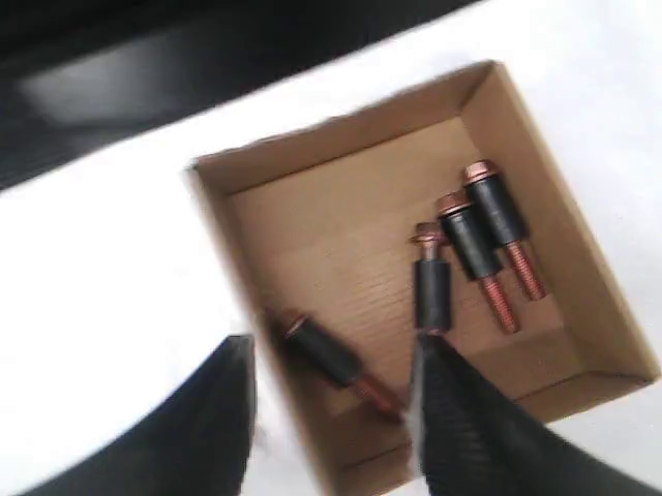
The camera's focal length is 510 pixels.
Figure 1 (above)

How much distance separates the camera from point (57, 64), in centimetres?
About 27 cm
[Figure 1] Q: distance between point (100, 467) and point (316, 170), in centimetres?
About 21 cm
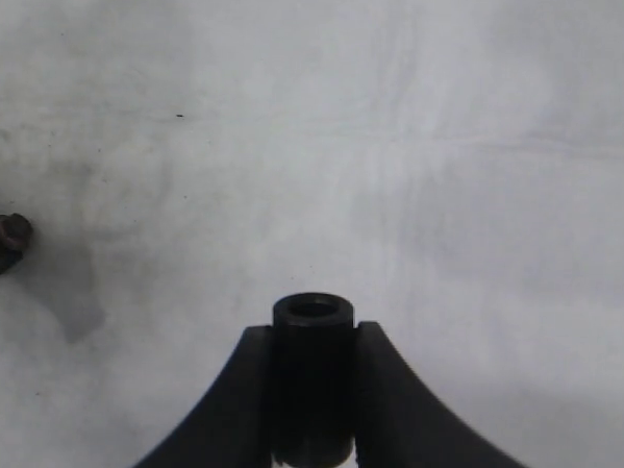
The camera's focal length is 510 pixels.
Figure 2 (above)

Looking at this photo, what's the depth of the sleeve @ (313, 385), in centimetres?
About 11 cm
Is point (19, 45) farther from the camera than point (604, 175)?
Yes
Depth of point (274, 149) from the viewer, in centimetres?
About 27 cm
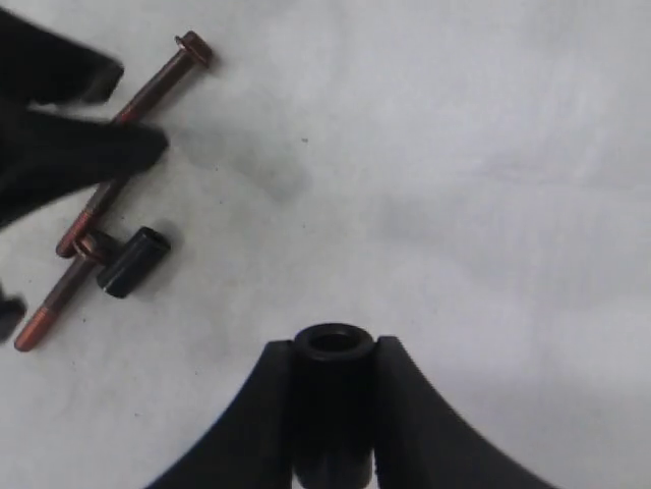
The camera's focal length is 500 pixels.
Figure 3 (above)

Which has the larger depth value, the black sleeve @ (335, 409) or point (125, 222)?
Point (125, 222)
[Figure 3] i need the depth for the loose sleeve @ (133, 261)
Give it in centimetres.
About 24 cm
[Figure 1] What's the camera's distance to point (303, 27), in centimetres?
About 28 cm
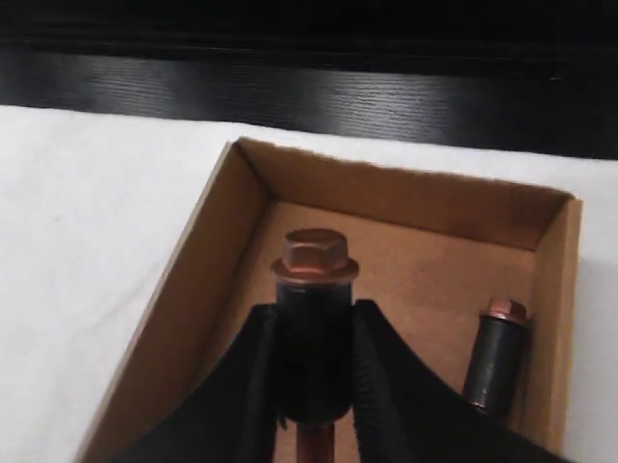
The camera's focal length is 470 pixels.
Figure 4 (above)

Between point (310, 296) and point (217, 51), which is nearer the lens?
Point (310, 296)
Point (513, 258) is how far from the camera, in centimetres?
About 21 cm
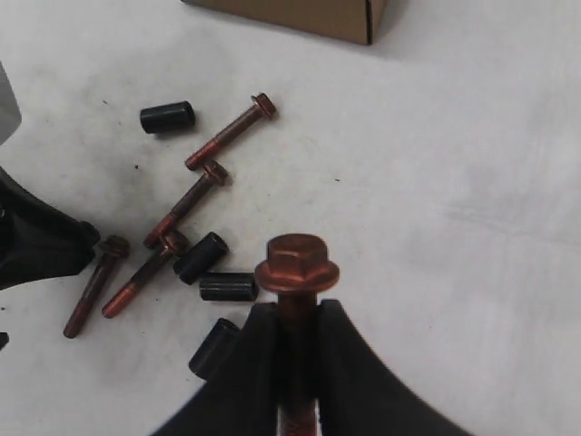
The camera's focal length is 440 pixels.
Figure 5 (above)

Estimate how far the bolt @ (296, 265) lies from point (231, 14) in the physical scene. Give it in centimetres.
About 27 cm
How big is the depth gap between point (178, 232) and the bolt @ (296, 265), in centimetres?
About 20 cm
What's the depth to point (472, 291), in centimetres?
About 26 cm
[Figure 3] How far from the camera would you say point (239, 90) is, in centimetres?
About 25 cm
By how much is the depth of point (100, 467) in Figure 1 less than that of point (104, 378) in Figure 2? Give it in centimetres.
22 cm
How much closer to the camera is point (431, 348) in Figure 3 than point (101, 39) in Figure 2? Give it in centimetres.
6 cm
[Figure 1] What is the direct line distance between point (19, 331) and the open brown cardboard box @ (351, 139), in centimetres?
About 19 cm
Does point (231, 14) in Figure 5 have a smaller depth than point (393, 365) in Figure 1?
No
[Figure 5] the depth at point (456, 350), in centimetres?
About 26 cm
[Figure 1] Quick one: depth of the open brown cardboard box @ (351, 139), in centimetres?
About 26 cm
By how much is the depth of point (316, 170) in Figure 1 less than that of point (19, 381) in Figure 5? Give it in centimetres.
4 cm
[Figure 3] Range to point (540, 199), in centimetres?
About 23 cm
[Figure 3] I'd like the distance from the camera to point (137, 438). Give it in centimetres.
About 25 cm
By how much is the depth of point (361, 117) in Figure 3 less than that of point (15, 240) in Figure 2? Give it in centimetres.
4 cm
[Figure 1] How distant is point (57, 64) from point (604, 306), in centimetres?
About 30 cm
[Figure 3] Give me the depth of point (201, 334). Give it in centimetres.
About 25 cm
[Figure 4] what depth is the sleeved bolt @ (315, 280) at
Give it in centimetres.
About 11 cm
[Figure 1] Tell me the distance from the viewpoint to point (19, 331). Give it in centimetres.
About 25 cm
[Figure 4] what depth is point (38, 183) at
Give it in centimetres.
About 27 cm
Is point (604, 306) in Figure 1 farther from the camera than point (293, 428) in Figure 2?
Yes
